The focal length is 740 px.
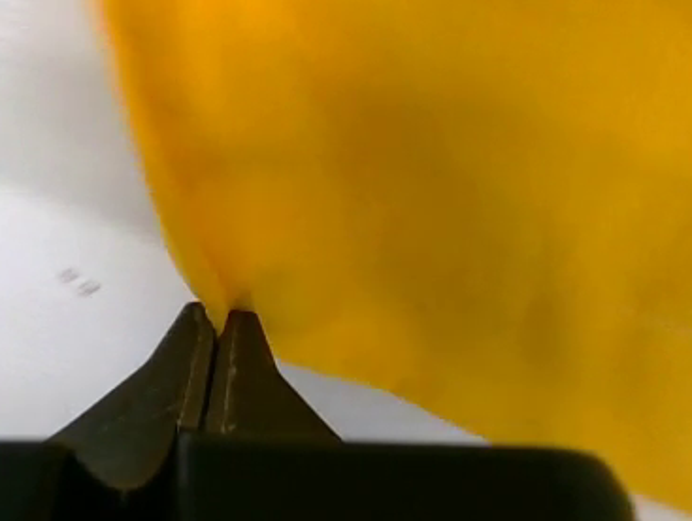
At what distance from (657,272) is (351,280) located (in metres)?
0.067

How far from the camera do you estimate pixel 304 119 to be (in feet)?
0.471

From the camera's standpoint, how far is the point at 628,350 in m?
0.184

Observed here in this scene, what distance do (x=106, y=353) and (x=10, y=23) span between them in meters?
0.081

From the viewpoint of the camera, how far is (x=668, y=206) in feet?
0.534

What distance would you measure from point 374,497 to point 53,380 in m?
0.164

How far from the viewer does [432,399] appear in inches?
7.46

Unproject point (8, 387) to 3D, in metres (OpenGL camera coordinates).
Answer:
(-0.085, -0.032, -0.179)

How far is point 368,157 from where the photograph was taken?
0.491 feet

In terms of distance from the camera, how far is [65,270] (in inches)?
6.30

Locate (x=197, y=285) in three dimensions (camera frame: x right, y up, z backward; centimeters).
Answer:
(-3.3, -0.6, -16.3)

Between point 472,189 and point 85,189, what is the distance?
8.0 cm

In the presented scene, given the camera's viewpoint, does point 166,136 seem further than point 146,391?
Yes

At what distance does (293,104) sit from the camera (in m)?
0.142

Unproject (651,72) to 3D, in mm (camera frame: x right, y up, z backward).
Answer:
(57, 35, -146)

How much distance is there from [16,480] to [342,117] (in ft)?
0.389

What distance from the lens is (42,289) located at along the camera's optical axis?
163 mm

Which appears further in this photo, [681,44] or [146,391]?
[681,44]

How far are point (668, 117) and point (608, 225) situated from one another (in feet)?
0.082

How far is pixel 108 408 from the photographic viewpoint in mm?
90
